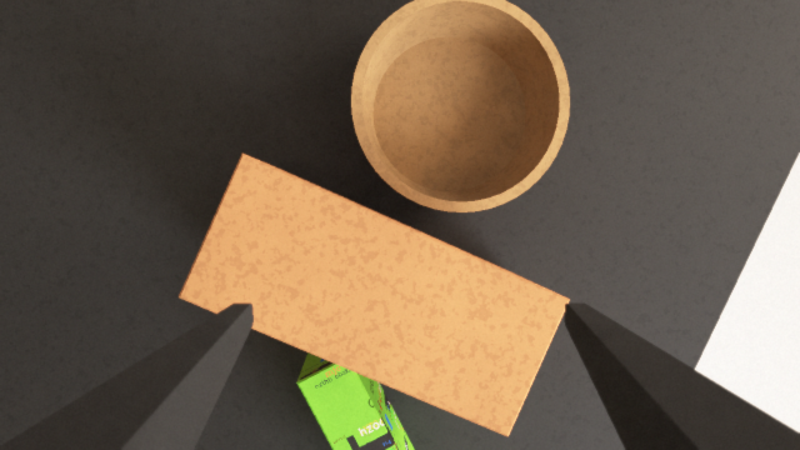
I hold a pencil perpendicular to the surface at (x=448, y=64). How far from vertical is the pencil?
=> 0°
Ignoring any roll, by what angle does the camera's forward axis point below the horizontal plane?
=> 86°
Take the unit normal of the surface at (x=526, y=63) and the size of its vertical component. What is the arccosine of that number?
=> 79°
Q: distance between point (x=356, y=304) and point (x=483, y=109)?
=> 0.143 metres
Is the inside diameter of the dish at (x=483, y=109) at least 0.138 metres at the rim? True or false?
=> False
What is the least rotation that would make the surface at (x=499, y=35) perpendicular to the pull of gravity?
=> 79°
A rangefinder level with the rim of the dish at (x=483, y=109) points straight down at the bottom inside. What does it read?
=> 0.037 metres
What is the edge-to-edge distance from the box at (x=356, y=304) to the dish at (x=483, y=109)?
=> 0.012 metres
